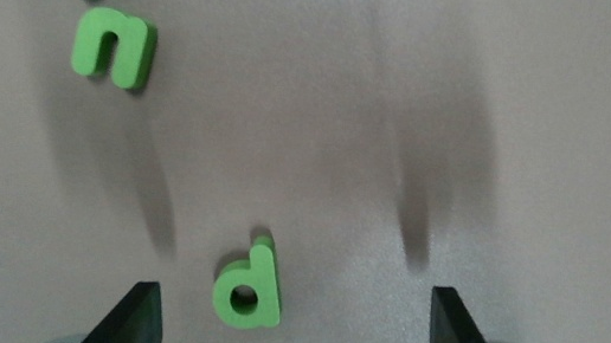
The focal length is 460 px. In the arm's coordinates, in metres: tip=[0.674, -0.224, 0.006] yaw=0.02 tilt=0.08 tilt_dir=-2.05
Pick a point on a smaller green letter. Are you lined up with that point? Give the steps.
Smaller green letter: at (246, 289)
Going straight down, the gripper lands at: (299, 294)
Error right in the image ≈ -0.020 m
Error up in the image ≈ 0.002 m
Image right, in the arm's axes = (cos(yaw), sin(yaw)) = (cos(0.02), sin(0.02)) = (1.000, 0.020)
Image up, in the arm's axes = (-sin(yaw), cos(yaw)) = (-0.020, 1.000)
Move = error right · image right + error up · image up = -0.020 · (1.000, 0.020) + 0.002 · (-0.020, 1.000) = (-0.020, 0.002) m
Goal = tip + move = (0.674, -0.224) + (-0.020, 0.002) = (0.654, -0.222) m
Length of the move = √((-0.020)² + 0.002²) = 0.02010 m
Lined up (within 0.02 m)? 0.02010 ≥ 0.02, so no
